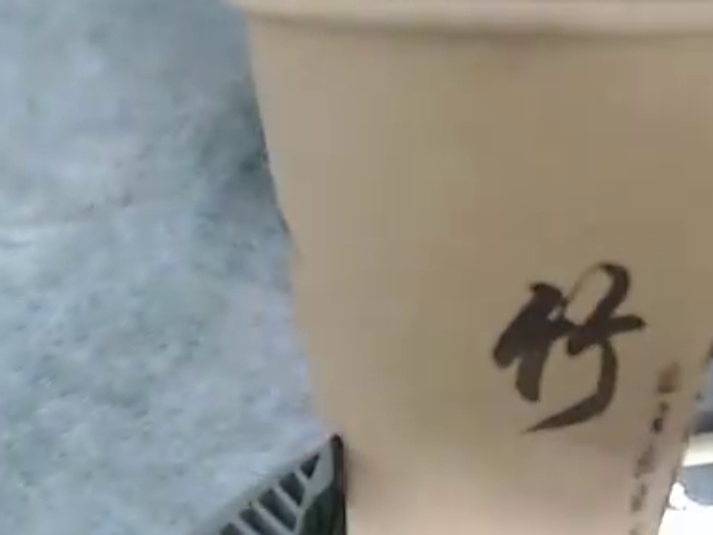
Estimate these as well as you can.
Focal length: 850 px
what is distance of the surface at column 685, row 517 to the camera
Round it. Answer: About 16 centimeters
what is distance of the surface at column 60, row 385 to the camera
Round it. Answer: About 18 centimeters
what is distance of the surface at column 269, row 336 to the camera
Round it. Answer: About 17 centimeters
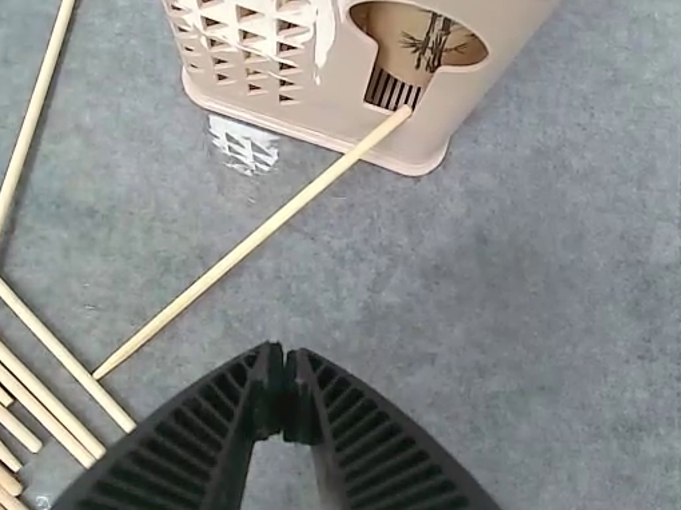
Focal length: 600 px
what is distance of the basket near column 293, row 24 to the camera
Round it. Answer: About 22 centimeters
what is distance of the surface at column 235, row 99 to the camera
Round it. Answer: About 30 centimeters
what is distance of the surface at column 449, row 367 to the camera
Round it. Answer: About 30 centimeters
